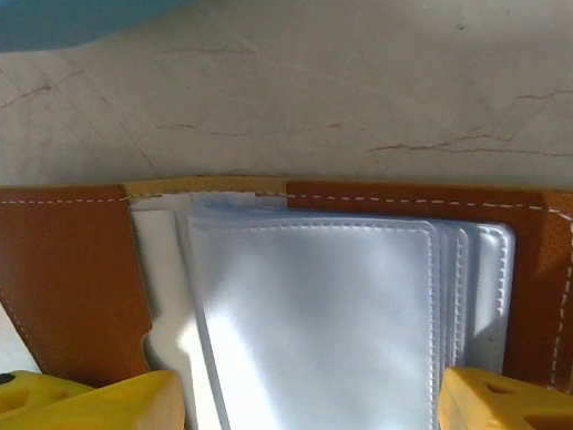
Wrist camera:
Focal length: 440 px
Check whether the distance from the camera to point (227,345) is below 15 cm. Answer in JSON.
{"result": true}
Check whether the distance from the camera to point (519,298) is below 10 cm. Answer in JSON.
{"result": true}
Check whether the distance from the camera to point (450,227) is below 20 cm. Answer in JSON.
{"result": true}
